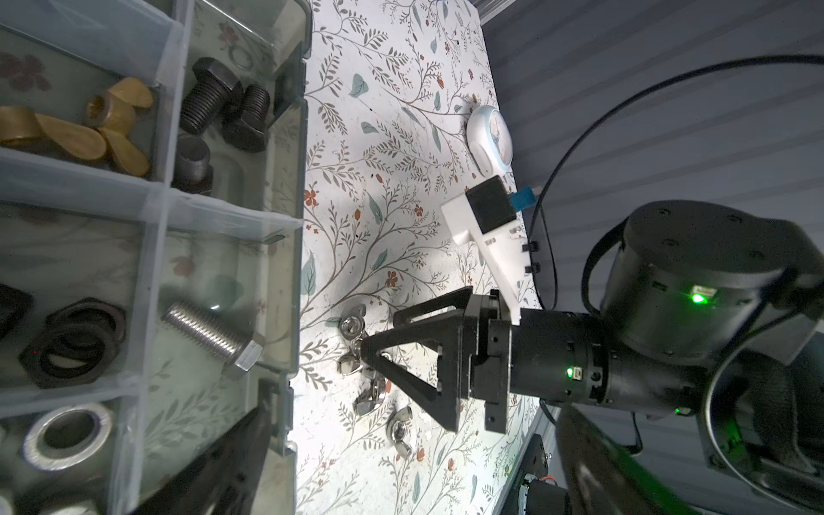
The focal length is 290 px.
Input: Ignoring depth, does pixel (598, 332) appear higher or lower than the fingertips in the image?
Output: Higher.
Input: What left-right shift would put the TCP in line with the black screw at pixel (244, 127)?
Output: 0.100 meters to the left.
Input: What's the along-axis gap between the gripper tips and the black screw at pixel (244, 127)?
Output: 0.132 meters.
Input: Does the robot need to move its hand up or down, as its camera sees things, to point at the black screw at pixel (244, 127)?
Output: Up.
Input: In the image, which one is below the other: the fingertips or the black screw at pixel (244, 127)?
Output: The fingertips.
